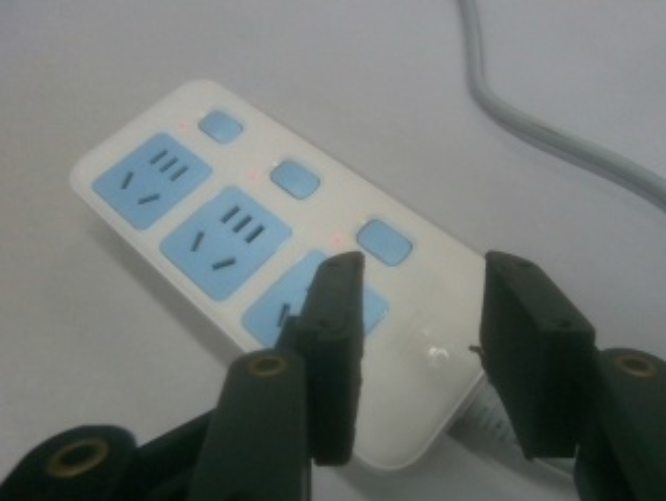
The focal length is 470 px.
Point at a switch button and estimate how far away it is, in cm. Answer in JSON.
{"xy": [385, 241], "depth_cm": 15.4}
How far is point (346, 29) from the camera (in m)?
0.248
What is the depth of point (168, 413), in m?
0.160
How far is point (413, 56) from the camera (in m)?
0.236
